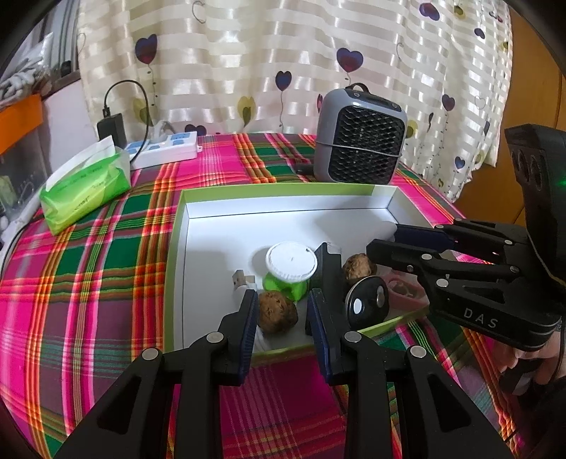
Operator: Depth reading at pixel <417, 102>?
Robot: 45.3cm.
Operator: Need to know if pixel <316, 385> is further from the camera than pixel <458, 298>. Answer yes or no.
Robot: yes
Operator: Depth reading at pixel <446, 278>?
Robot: 8.9cm or so.
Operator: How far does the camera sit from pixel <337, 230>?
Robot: It's 21.6cm away.
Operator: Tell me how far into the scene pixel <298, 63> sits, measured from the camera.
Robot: Estimated at 32.9cm.
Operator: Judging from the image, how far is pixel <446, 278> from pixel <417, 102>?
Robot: Estimated: 64.0cm.
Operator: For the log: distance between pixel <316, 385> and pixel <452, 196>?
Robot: approx 92.2cm
